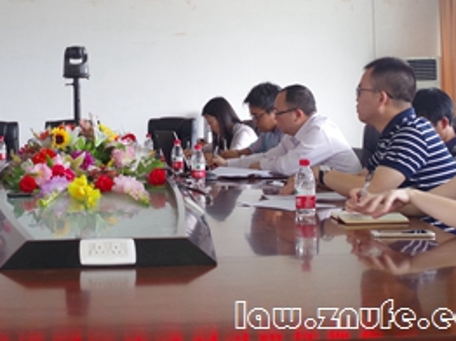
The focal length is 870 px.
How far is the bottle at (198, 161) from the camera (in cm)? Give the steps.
Opposite edges: (198, 141), (198, 185)
Physical span ≈ 19.5 cm
Span in pixels = 185 − 141 = 44 px
Depth = focal length × physical span / span in pixels = 870 × 19.5 / 44 = 385.6 cm
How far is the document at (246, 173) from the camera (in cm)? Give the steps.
Opposite edges: (209, 173), (272, 173)
Physical span ≈ 31.8 cm
Span in pixels = 272 − 209 = 63 px
Depth = focal length × physical span / span in pixels = 870 × 31.8 / 63 = 439.1 cm
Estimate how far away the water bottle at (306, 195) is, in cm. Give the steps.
Opposite edges: (303, 158), (306, 223)
Physical span ≈ 21.1 cm
Span in pixels = √((306 − 303)² + (223 − 158)²) = 65 px
Depth = focal length × physical span / span in pixels = 870 × 21.1 / 65 = 282.4 cm
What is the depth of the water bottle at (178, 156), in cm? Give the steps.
Opposite edges: (178, 138), (177, 174)
Physical span ≈ 18.4 cm
Span in pixels = √((178 − 177)² + (174 − 138)²) = 36 px
Depth = focal length × physical span / span in pixels = 870 × 18.4 / 36 = 444.7 cm
